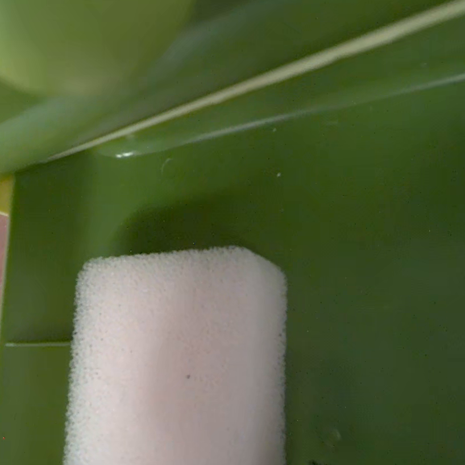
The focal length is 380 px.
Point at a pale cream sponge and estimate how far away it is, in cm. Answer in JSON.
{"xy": [176, 387], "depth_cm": 11.6}
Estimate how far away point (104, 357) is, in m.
0.129
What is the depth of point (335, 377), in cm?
11.8
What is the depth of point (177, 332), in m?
0.119
